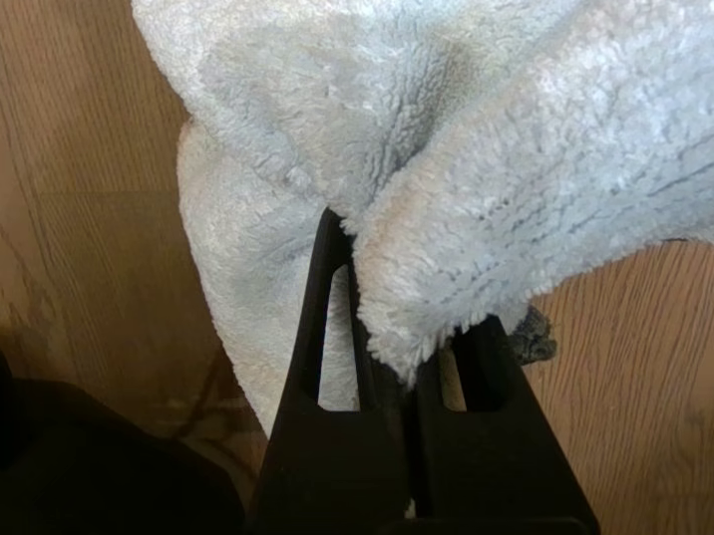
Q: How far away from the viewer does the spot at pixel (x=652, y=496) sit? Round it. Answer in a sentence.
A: The camera sees the spot at pixel (x=652, y=496) at a depth of 0.61 meters.
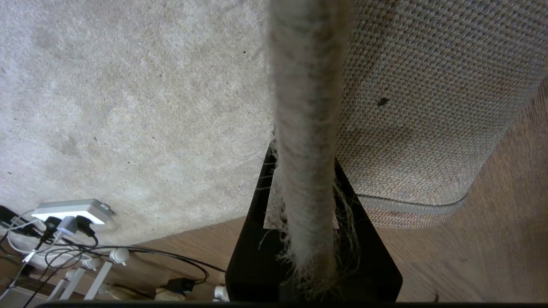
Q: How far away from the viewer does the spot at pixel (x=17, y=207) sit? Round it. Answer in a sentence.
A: The camera sees the spot at pixel (x=17, y=207) at a depth of 0.65 meters.
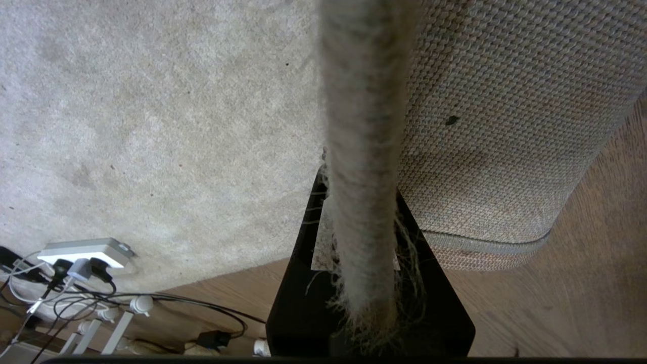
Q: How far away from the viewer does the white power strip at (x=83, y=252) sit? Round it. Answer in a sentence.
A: The camera sees the white power strip at (x=83, y=252) at a depth of 0.55 meters.
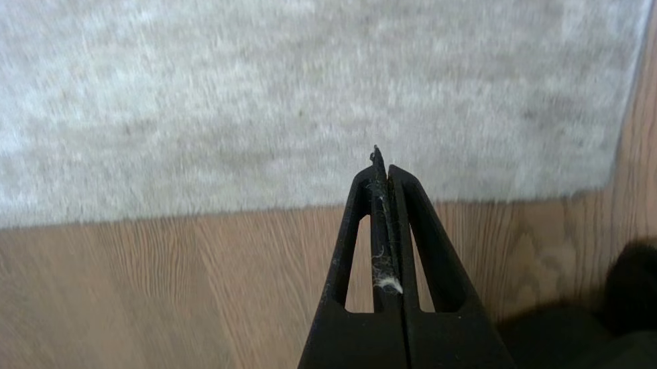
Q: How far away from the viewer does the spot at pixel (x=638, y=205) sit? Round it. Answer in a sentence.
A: The camera sees the spot at pixel (x=638, y=205) at a depth of 0.48 meters.
